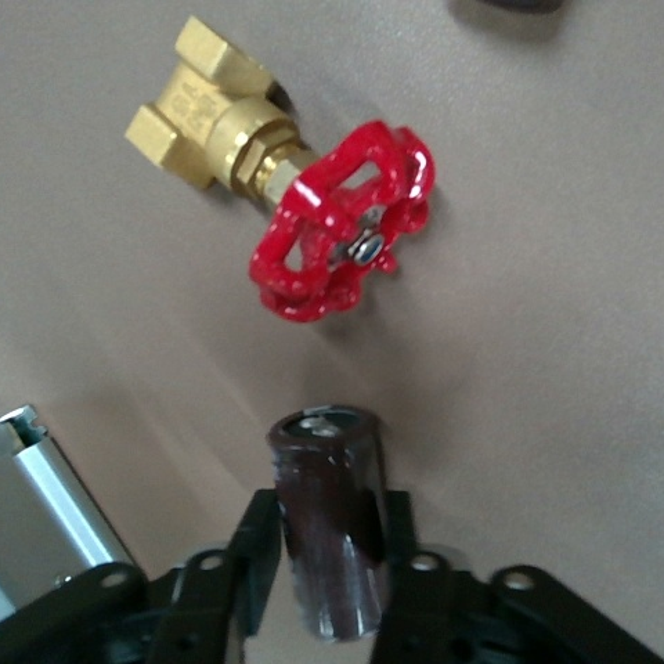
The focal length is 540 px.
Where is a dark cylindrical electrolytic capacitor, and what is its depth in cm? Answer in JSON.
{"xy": [327, 462], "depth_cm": 13.7}
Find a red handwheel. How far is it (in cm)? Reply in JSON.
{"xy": [342, 228], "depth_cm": 10.5}
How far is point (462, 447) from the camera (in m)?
0.160
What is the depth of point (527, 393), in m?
0.153
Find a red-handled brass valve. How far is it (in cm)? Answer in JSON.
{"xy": [213, 127], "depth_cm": 12.5}
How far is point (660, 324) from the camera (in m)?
0.142
